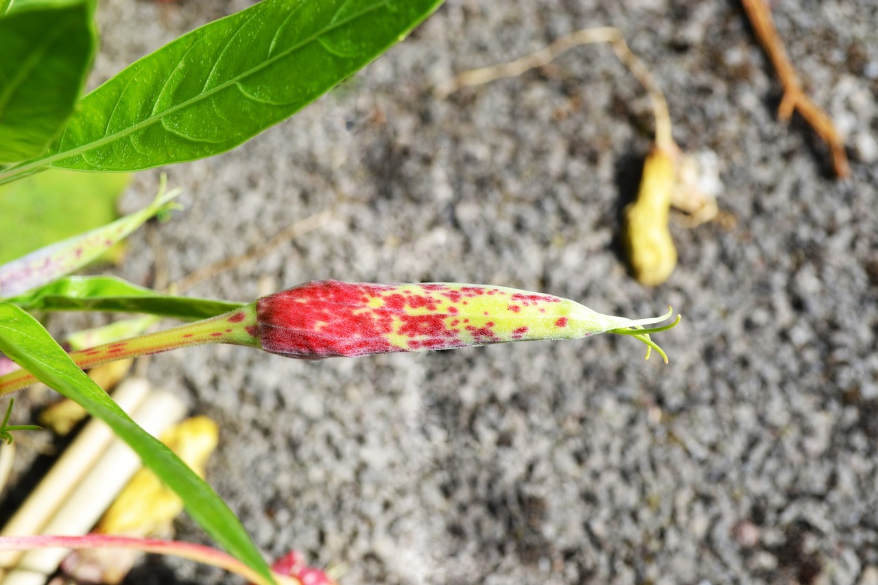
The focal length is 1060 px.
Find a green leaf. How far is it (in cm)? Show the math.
Pixel: (116, 300)
Opposite edges: (8, 300), (241, 305)
Apparent size = √((241 - 8)² + (305 - 300)²) = 233 px
Physical size ≈ 2.7 cm
Depth = focal length × physical size / apparent size = 1060 × 2.7 / 233 = 12.3 cm
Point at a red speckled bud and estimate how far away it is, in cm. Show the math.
Pixel: (417, 319)
Opposite edges: (259, 319), (667, 315)
Apparent size = √((667 - 259)² + (319 - 315)²) = 408 px
Physical size ≈ 3.8 cm
Depth = focal length × physical size / apparent size = 1060 × 3.8 / 408 = 9.9 cm
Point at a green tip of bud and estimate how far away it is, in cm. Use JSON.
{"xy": [646, 333], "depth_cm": 10.2}
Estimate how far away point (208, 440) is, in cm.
17.3
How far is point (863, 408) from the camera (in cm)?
18.0
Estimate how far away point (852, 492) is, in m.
0.175
